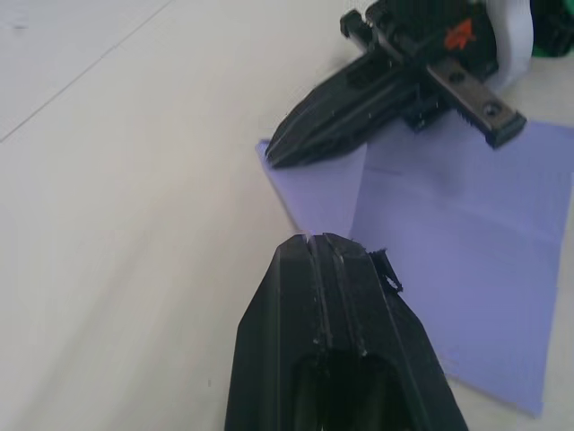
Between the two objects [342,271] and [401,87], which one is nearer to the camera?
[342,271]

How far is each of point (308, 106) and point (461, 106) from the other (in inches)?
2.26

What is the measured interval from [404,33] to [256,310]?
12.2cm

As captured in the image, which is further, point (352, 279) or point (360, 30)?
point (360, 30)

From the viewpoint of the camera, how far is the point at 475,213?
0.145 meters

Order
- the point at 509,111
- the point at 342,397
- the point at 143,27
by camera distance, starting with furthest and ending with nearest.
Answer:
the point at 143,27 → the point at 509,111 → the point at 342,397

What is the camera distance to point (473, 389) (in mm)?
112

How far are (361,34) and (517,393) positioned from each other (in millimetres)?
151

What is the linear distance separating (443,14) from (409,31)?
0.014 m

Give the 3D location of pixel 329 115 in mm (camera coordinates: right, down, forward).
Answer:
(17, -40, 141)

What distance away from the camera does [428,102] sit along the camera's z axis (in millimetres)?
149

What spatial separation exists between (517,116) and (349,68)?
66 millimetres

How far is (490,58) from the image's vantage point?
0.467 feet

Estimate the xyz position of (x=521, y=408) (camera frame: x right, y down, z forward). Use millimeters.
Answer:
(73, 60, 108)

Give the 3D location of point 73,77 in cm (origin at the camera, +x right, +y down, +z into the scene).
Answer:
(-15.5, -9.9, 25.2)

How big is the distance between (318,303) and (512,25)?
0.137 m

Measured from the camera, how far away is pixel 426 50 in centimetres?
13.2

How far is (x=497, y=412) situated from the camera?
108 mm

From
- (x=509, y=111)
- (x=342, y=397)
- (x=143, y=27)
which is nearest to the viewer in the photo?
(x=342, y=397)

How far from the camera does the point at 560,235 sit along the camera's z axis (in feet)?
0.453

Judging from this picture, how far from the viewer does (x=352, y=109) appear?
14.2 cm

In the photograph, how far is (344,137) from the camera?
146 millimetres
